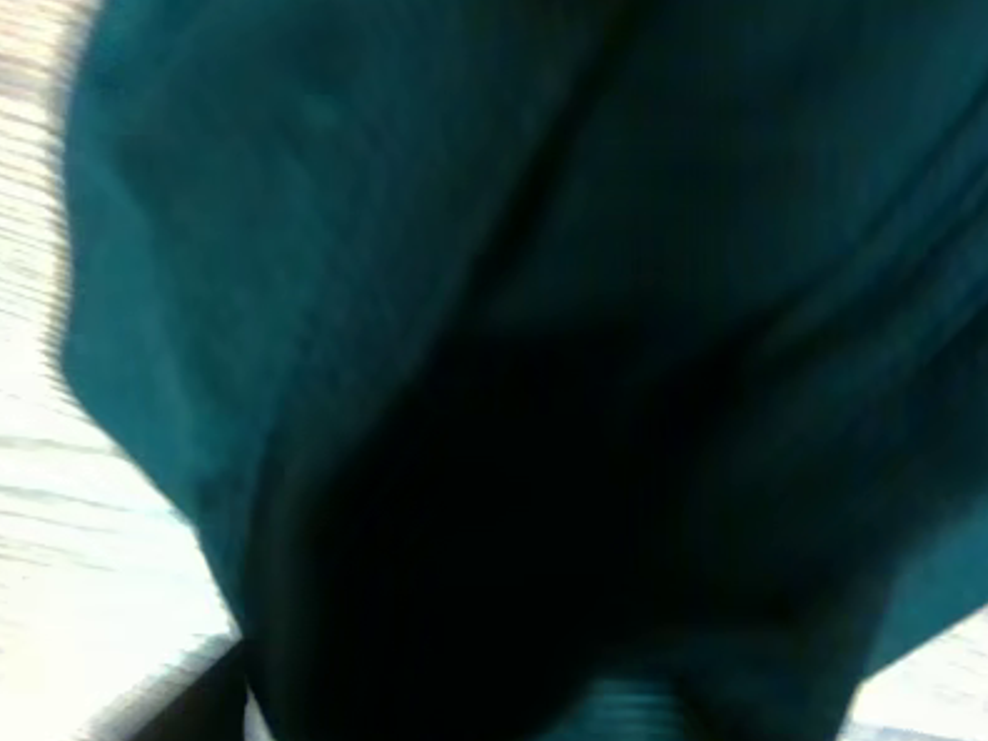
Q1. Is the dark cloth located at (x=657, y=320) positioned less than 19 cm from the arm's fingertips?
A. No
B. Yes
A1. B. Yes

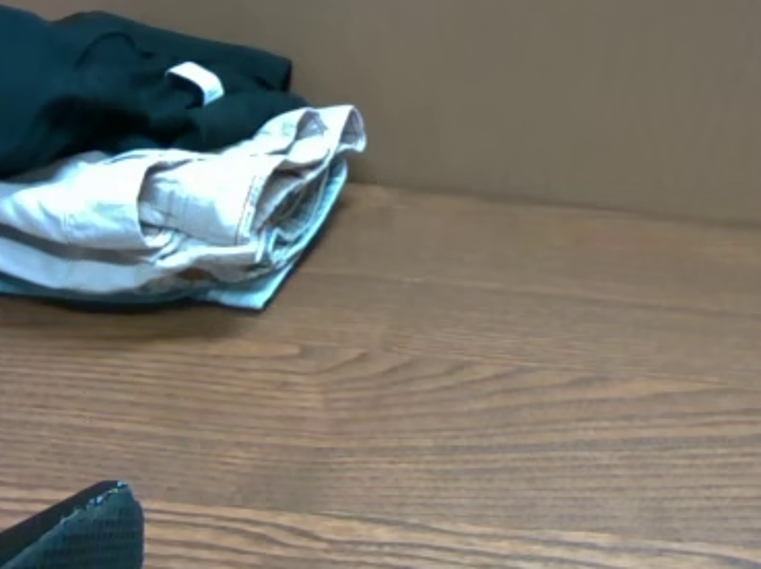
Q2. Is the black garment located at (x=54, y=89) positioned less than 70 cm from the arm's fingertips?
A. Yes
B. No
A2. A. Yes

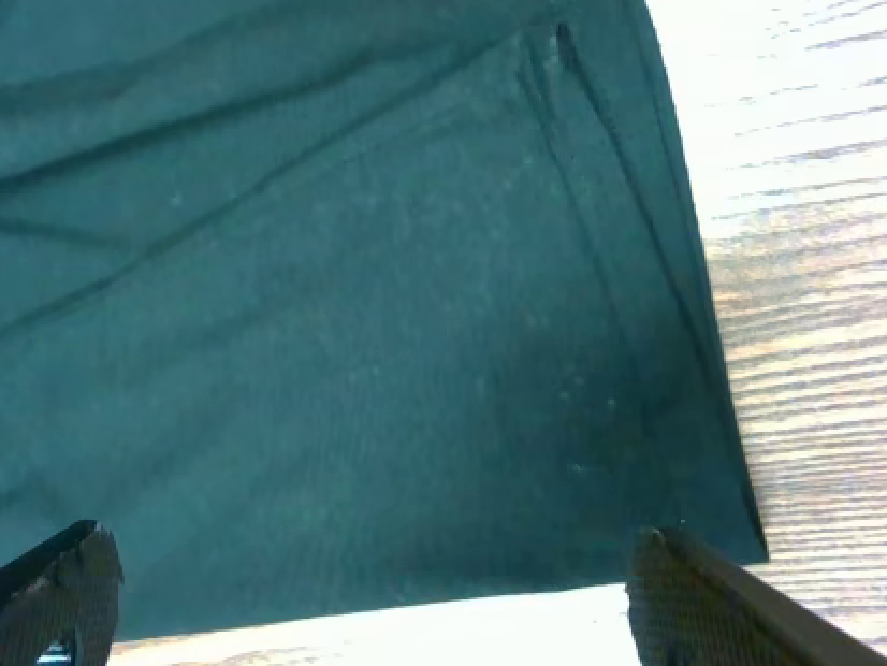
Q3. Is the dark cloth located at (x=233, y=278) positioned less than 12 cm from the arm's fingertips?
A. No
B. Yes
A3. A. No

